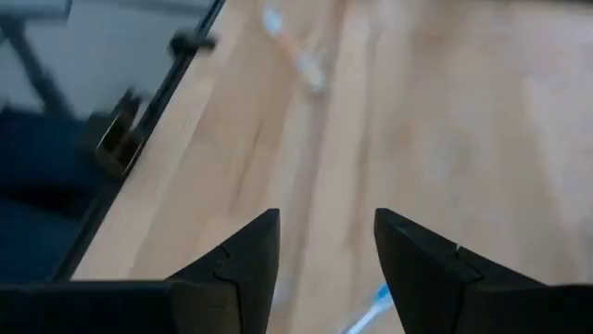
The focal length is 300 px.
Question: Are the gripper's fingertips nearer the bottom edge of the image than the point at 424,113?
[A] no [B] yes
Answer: [B] yes

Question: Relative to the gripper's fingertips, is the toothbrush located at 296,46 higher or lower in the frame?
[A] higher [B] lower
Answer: [A] higher

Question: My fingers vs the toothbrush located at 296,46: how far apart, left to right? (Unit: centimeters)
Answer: 1.4 cm to the left

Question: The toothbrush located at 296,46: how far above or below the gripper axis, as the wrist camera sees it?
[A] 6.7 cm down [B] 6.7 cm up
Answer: [B] 6.7 cm up

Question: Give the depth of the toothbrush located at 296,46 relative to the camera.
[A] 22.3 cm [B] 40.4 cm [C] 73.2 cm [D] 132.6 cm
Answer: [B] 40.4 cm

